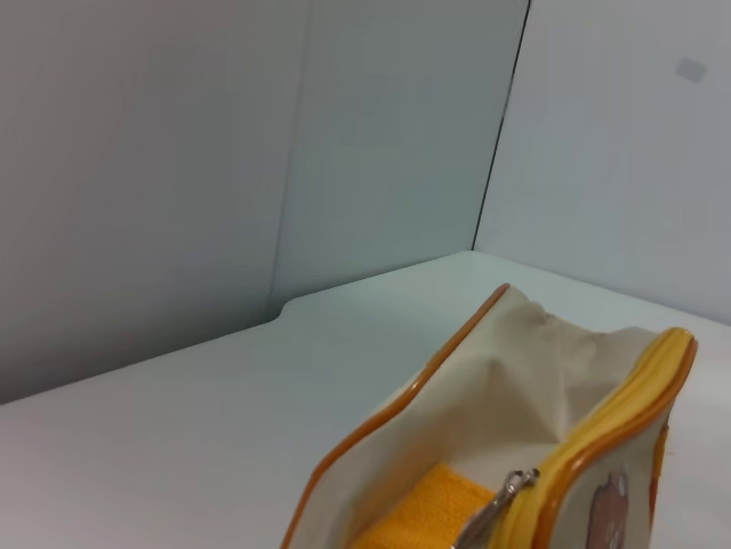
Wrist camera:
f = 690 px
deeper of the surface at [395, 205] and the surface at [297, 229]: The surface at [395, 205]
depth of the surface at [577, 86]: 83.2cm
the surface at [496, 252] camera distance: 90.8cm
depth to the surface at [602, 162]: 82.8cm
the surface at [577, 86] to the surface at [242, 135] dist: 48.5cm
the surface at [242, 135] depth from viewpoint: 51.4cm
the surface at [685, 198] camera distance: 78.6cm
